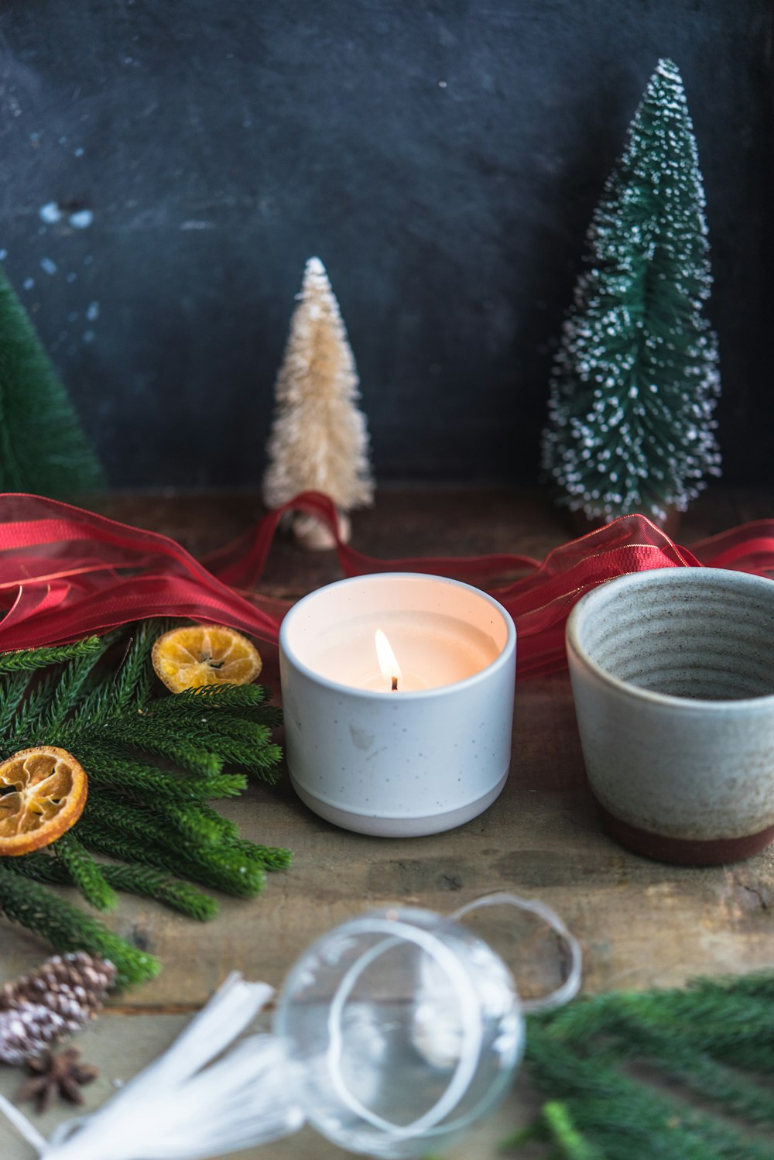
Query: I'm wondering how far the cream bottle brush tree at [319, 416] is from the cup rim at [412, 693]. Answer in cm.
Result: about 25.2 cm
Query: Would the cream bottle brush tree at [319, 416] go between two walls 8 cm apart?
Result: yep
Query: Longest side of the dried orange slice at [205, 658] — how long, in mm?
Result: about 43 mm
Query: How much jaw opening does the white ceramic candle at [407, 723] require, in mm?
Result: about 81 mm
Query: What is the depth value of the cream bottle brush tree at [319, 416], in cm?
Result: about 78.4 cm
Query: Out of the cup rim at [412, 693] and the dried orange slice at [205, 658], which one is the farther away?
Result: the dried orange slice
